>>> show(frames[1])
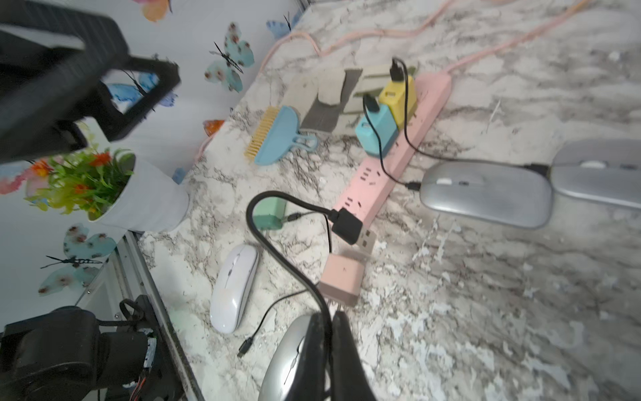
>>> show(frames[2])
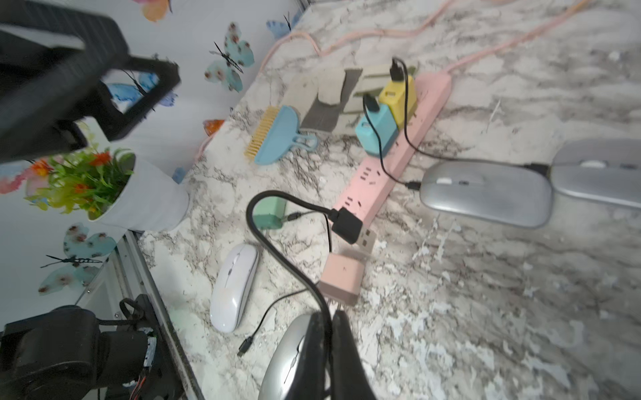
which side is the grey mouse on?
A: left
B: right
B: right

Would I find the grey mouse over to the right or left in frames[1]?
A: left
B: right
B: right

